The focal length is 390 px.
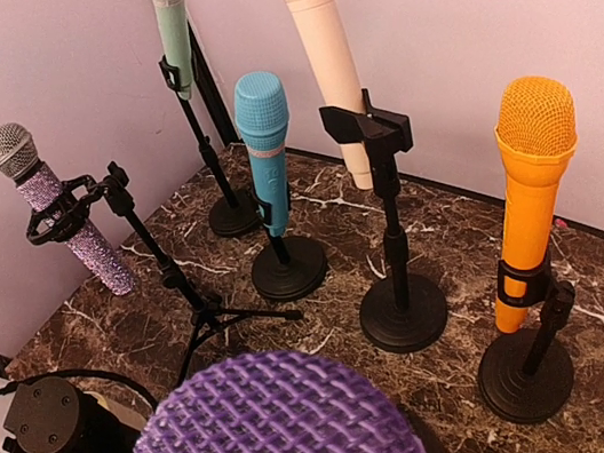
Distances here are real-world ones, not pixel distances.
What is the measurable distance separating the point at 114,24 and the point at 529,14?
69.8 cm

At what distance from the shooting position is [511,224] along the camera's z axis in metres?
0.234

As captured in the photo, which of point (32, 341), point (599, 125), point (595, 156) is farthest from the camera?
point (32, 341)

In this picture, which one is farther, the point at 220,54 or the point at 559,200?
the point at 220,54

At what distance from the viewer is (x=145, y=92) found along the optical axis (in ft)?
2.426

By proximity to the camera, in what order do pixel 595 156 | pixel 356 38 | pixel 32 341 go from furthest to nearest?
pixel 32 341, pixel 356 38, pixel 595 156

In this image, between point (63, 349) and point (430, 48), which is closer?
point (430, 48)

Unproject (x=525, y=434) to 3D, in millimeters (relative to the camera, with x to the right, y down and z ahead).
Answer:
(233, 214, 322)

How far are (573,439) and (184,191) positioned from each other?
78.7 centimetres

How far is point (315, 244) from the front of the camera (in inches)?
22.46

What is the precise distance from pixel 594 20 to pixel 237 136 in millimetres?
795

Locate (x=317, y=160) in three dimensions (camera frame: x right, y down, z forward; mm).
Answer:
(30, -126, 746)

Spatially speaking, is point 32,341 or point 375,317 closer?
point 375,317

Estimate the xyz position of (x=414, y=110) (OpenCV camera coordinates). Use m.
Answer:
(0.173, -0.178, 0.567)

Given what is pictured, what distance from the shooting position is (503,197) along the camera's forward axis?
565 mm

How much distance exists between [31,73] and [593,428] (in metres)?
0.949

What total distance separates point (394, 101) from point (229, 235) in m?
0.344

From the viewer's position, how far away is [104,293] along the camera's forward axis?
0.641m

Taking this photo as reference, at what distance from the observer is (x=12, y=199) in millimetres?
574

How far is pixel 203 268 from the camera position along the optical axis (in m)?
0.619

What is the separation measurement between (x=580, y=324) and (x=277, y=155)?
1.324 ft

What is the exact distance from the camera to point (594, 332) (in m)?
0.367

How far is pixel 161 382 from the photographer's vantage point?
1.588 ft
